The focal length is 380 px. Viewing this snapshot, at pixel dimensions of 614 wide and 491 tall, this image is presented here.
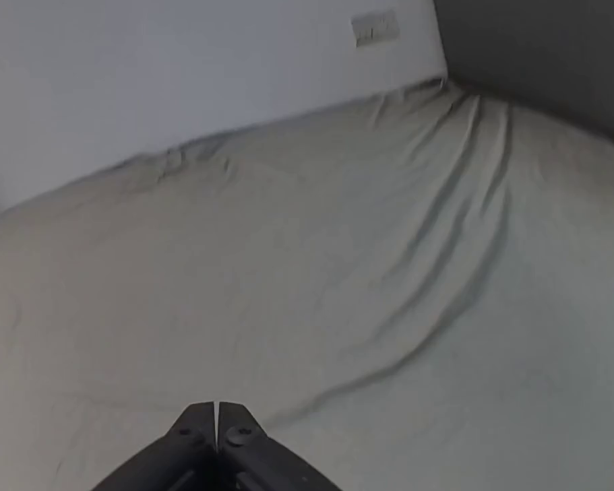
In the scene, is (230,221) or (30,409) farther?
(230,221)

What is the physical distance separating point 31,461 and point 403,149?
889 millimetres

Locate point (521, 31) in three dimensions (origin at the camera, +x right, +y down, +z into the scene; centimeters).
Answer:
(59.6, -54.6, 82.6)

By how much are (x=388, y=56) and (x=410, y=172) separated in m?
0.816

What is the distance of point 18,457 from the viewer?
305 mm

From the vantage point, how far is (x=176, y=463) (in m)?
0.071

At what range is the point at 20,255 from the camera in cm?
82.4

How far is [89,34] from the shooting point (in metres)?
1.092

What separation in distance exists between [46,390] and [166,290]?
0.239 metres

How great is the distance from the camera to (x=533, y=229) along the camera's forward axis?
0.509 metres

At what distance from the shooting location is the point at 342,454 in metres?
0.300

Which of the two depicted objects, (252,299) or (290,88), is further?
(290,88)

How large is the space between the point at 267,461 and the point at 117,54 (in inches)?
57.84

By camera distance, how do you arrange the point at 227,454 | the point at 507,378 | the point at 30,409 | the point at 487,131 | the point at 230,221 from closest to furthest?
the point at 227,454 < the point at 507,378 < the point at 30,409 < the point at 230,221 < the point at 487,131

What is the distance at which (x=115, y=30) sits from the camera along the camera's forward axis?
1.111 m

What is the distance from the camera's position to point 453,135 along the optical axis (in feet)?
2.860

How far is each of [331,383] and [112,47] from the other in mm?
1356

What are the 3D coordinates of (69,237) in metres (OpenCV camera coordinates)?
(-0.604, -0.020, 0.848)

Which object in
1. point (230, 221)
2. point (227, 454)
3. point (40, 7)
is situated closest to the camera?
point (227, 454)

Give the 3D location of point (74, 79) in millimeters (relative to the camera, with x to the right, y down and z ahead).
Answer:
(-846, -639, 1162)

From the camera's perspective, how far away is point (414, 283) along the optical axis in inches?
18.59

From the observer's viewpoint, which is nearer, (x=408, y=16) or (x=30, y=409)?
(x=30, y=409)

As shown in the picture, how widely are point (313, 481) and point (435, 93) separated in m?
1.370
